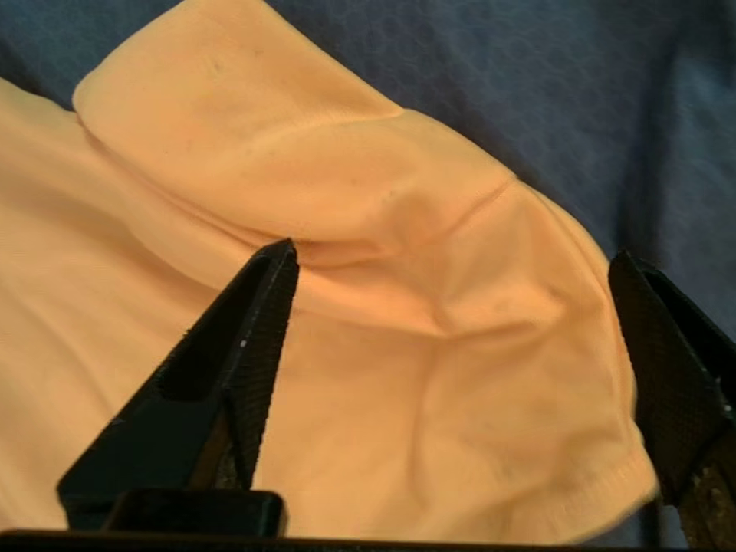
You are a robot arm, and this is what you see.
Compared with the surface at 510,264, the surface at 349,448 is farther from the lens by 0.03 m.
The camera is separated from the surface at 702,218 by 0.15 m.
Taking depth into account, the surface at 415,382 and the surface at 133,148 are 0.12 m apart.
The distance between the lens and the surface at 415,382 is 0.17 m.
The surface at 248,224 has a depth from the camera of 0.17 m.
The surface at 133,148 has a depth from the camera of 0.17 m.
The surface at 551,198 lies at roughly 0.16 m from the camera.
